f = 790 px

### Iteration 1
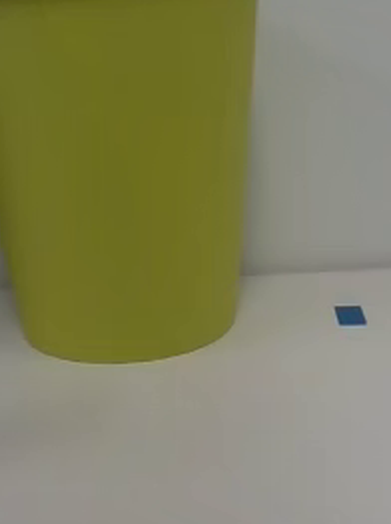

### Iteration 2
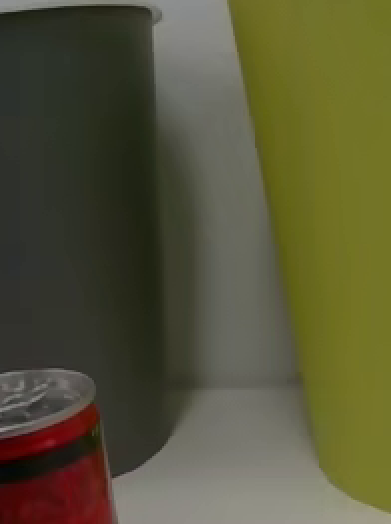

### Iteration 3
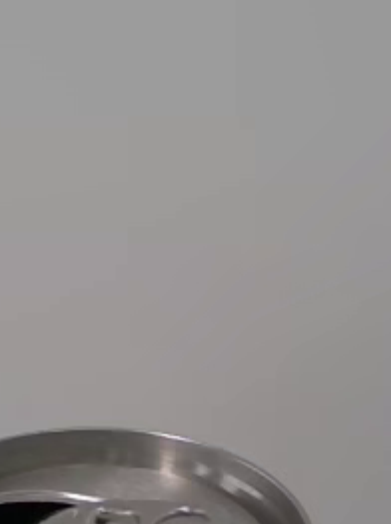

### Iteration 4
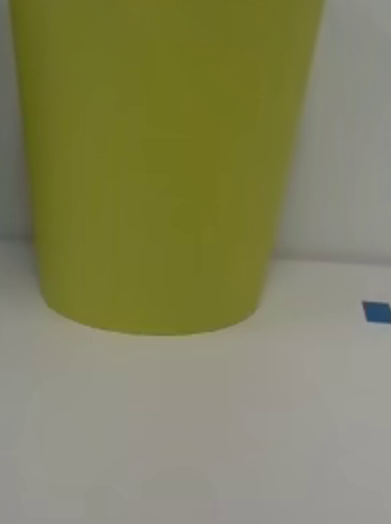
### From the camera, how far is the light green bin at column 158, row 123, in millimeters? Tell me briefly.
Roughly 446mm.

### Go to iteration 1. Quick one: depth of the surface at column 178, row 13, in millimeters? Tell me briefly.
442mm or so.

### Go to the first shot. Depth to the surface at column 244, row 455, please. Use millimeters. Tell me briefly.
Around 396mm.

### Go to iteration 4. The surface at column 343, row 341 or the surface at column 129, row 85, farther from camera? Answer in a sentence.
The surface at column 343, row 341 is the farther one.

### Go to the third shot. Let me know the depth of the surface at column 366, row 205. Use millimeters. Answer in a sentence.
I'd estimate 291mm.

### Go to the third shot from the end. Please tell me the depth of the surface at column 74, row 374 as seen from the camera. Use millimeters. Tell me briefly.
Around 230mm.

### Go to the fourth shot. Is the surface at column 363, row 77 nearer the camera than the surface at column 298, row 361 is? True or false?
false

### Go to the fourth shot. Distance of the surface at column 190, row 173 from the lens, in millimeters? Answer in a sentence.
It's 461mm away.

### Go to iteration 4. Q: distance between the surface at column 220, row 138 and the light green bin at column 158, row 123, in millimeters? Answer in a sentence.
I get 37mm.

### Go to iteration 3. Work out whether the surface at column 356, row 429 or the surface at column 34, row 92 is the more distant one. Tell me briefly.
Probably the surface at column 34, row 92.

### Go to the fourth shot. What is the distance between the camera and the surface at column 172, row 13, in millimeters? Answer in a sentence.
It's about 421mm away.

